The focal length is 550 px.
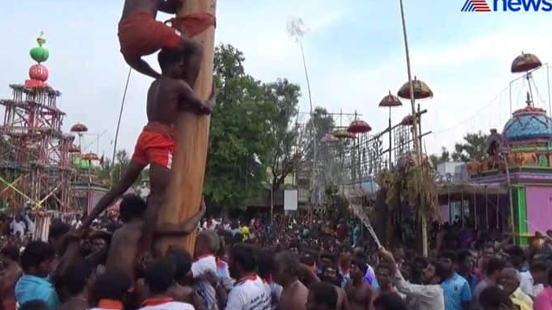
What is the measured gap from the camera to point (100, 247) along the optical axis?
470 cm

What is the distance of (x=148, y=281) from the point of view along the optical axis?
130 inches

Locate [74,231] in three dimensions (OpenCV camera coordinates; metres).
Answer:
(-1.67, 0.63, 4.61)

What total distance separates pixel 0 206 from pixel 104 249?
3394 centimetres

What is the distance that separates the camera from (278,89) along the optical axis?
39.7m

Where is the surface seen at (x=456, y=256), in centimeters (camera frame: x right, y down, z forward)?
(235, 132, 711)

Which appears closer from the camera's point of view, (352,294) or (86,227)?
(86,227)

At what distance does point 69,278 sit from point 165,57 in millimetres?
1663

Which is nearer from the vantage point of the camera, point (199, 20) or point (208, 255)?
point (199, 20)

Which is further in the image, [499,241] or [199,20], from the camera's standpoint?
[499,241]

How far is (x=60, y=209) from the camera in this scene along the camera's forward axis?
3390 centimetres

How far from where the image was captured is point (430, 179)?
46.9 feet

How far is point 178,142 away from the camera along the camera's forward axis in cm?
404

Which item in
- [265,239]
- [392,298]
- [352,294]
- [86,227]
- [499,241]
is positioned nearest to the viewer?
[392,298]

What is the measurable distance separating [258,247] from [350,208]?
14.2 meters

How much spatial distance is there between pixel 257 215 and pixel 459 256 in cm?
3296

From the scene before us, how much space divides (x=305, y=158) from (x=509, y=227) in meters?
19.3

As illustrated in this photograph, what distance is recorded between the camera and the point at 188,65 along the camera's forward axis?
13.3ft

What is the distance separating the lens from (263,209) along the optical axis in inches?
1626

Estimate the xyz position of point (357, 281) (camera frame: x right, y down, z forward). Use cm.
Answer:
(86, 134, 582)

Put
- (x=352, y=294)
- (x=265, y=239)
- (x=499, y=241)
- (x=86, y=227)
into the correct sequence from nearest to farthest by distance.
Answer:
(x=86, y=227), (x=352, y=294), (x=499, y=241), (x=265, y=239)

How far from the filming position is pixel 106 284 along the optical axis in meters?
3.23

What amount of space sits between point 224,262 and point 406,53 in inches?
329
